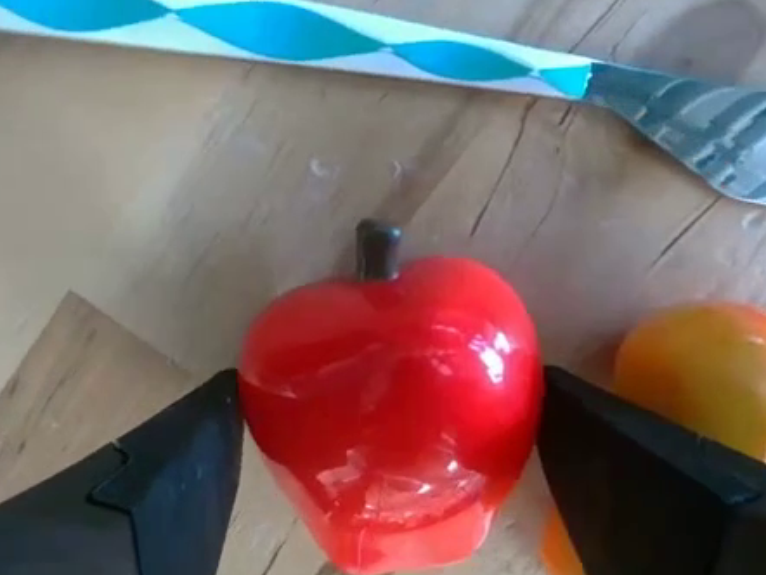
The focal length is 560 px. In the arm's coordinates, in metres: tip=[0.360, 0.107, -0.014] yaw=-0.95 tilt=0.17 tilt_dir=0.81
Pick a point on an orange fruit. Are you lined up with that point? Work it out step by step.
Orange fruit: at (723, 380)
Where the gripper would land: (397, 387)
Offset right in the picture ≈ 0.042 m
Offset up in the picture ≈ 0.013 m
Picture right, in the arm's axes = (cos(yaw), sin(yaw)) = (cos(-0.95), sin(-0.95)) = (0.582, -0.813)
Picture up, in the arm's axes = (-sin(yaw), cos(yaw)) = (0.813, 0.582)
Move = offset right · picture right + offset up · picture up = 0.042 · (0.582, -0.813) + 0.013 · (0.813, 0.582) = (0.035, -0.027) m
Target = tip + move = (0.360, 0.107) + (0.035, -0.027) = (0.395, 0.080) m
Length of the move = √(0.035² + (-0.027)²) = 0.044 m
Lined up (within 0.02 m)? 0.044 ≥ 0.02, so no
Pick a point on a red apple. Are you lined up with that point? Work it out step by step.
Red apple: at (394, 406)
Where the gripper would land: (397, 387)
Offset right in the picture ≈ -0.003 m
Offset up in the picture ≈ 0.007 m, after correcting for the viewing angle (in raw pixels, the point is below the landing spot)
Picture right, in the arm's axes = (cos(yaw), sin(yaw)) = (cos(-0.95), sin(-0.95)) = (0.582, -0.813)
Picture up, in the arm's axes = (-sin(yaw), cos(yaw)) = (0.813, 0.582)
Move = offset right · picture right + offset up · picture up = -0.003 · (0.582, -0.813) + 0.007 · (0.813, 0.582) = (0.004, 0.007) m
Target = tip + move = (0.360, 0.107) + (0.004, 0.007) = (0.364, 0.114) m
Length of the move = √(0.004² + 0.007²) = 0.008 m
Lined up (within 0.02 m)? 0.008 < 0.02, so yes
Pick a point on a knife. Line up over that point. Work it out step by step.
Knife: at (472, 59)
Where the gripper would land: (397, 387)
Offset right in the picture ≈ 0.010 m
Offset up in the picture ≈ 0.058 m
Picture right, in the arm's axes = (cos(yaw), sin(yaw)) = (cos(-0.95), sin(-0.95)) = (0.582, -0.813)
Picture up, in the arm's axes = (-sin(yaw), cos(yaw)) = (0.813, 0.582)
Move = offset right · picture right + offset up · picture up = 0.010 · (0.582, -0.813) + 0.058 · (0.813, 0.582) = (0.053, 0.026) m
Target = tip + move = (0.360, 0.107) + (0.053, 0.026) = (0.413, 0.133) m
Length of the move = √(0.053² + 0.026²) = 0.059 m
Lined up to begin with (within 0.02 m)? 0.059 ≥ 0.02, so no
